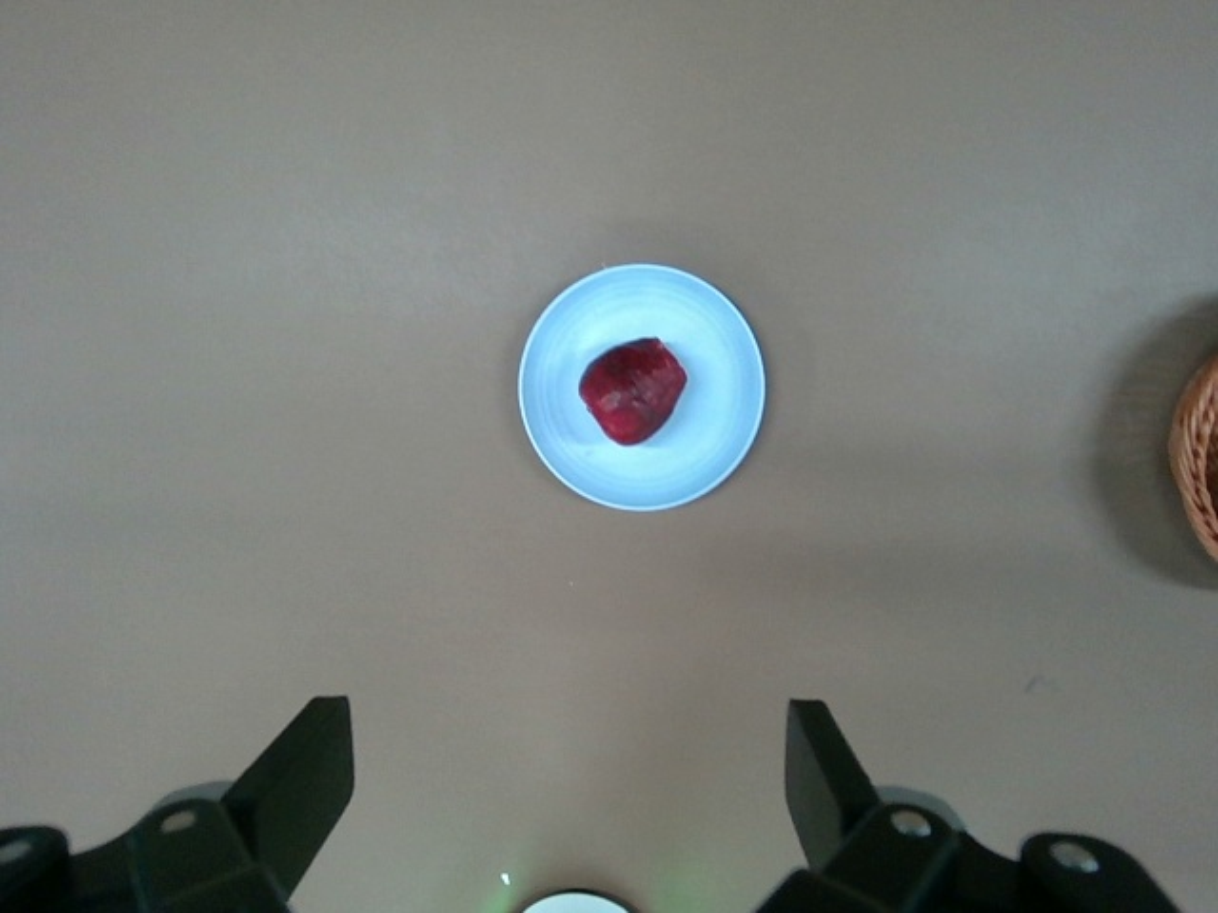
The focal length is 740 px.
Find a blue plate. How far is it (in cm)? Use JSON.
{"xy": [619, 305], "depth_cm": 60.4}
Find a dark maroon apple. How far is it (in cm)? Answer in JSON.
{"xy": [632, 385], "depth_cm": 55.0}
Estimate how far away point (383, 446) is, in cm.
64.7
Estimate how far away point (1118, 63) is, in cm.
55.7
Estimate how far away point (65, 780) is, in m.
0.726
